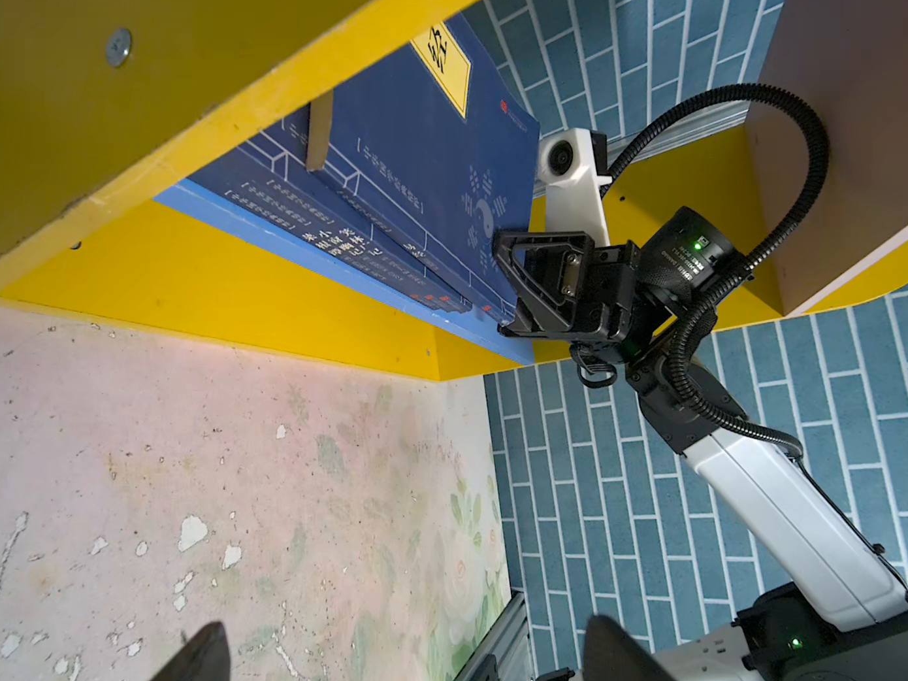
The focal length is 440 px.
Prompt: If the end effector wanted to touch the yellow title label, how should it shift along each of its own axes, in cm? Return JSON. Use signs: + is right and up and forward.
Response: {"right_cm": 2.0, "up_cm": 12.5, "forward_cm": 18.9}

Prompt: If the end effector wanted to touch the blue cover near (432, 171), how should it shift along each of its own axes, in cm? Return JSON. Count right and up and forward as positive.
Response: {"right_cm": 1.5, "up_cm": 7.8, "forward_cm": 16.3}

